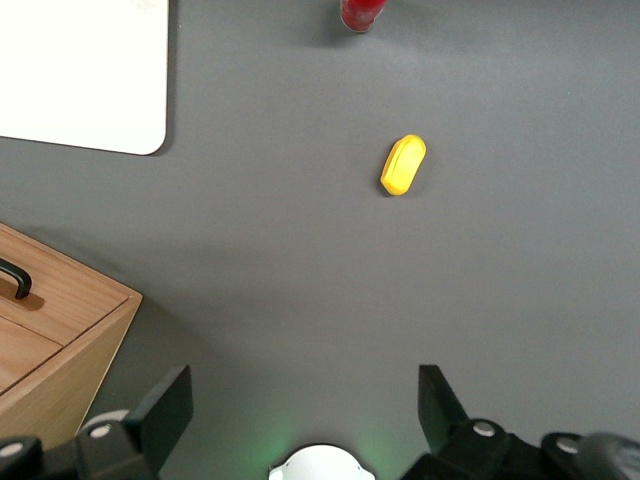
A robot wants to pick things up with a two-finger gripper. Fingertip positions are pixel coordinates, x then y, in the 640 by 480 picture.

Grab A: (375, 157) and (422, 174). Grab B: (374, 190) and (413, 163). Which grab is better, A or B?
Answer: A

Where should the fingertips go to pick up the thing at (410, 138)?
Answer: [[381, 153], [418, 172]]

